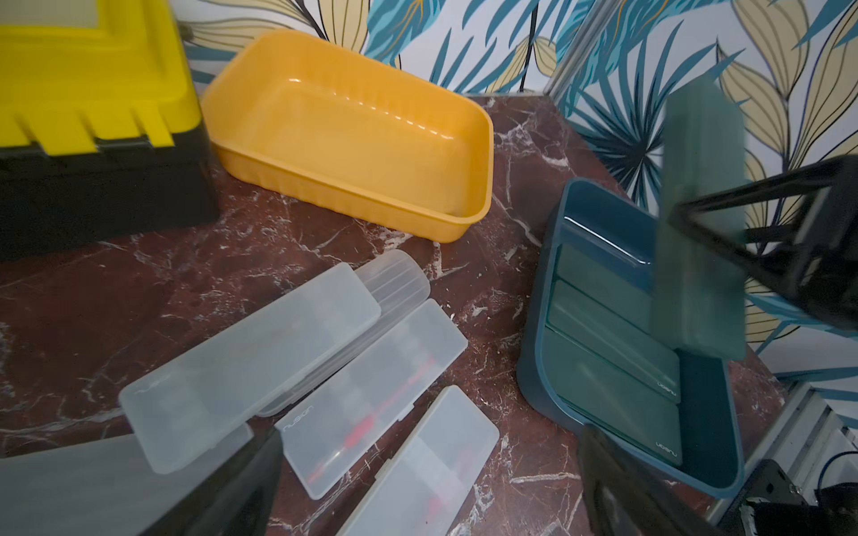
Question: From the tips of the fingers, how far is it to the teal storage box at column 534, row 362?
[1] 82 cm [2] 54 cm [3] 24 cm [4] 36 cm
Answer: [3]

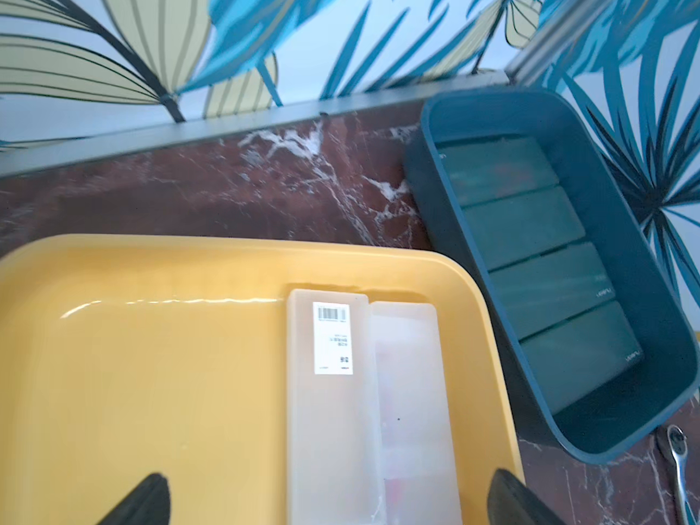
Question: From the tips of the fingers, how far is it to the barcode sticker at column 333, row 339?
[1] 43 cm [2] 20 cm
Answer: [2]

